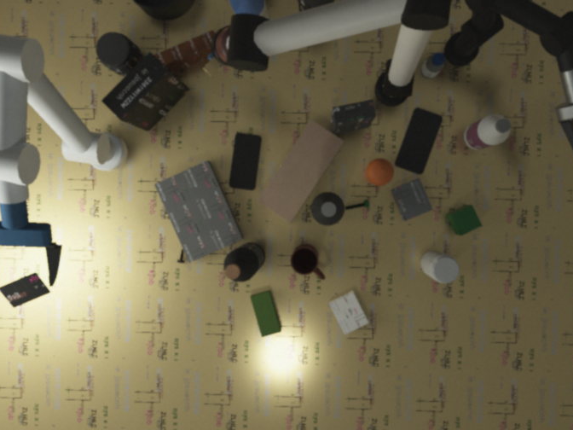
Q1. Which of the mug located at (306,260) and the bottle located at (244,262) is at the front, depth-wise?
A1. The bottle

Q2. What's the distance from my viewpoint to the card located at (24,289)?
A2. 3.5 ft

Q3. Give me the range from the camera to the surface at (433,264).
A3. 4.0 ft

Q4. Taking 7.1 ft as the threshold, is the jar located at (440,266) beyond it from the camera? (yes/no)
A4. No

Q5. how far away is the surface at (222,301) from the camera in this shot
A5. 4.6 ft

